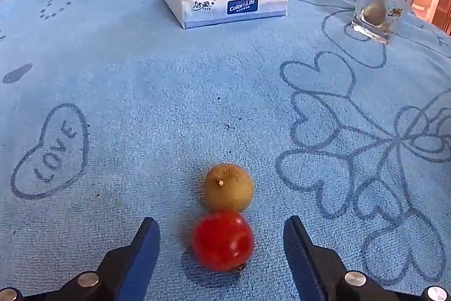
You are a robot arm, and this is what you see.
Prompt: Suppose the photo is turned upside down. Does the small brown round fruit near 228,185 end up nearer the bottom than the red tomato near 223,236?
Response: yes

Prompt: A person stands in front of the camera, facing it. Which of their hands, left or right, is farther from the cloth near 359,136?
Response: right

